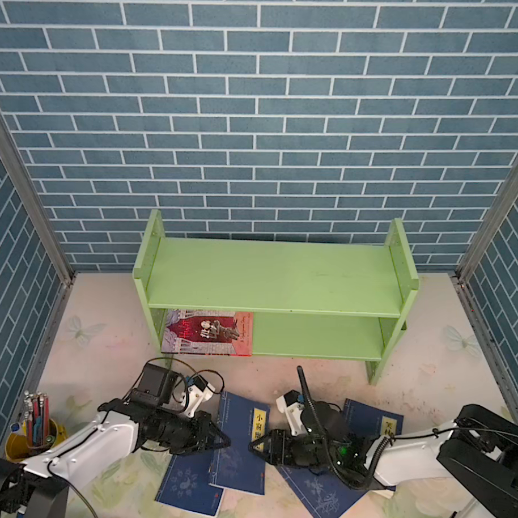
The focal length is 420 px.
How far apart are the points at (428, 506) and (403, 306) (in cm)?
40.7
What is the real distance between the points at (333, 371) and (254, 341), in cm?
23.6
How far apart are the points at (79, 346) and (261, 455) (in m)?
0.573
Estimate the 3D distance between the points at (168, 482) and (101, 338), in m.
0.441
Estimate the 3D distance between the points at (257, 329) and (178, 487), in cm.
37.1
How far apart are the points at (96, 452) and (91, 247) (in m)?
0.825
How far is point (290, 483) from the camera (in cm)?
85.3
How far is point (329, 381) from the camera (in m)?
1.011
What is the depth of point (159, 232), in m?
0.922
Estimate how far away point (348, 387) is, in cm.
100.2
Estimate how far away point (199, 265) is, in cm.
87.8
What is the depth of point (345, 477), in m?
0.691
